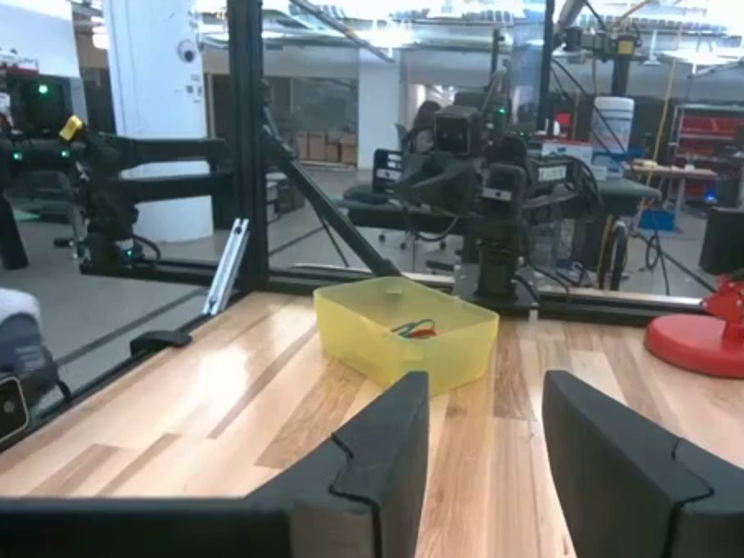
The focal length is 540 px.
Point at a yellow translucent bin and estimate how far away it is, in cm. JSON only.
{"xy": [443, 353], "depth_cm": 50.7}
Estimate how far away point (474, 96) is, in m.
0.63
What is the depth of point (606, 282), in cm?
177.3
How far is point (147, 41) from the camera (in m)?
3.14
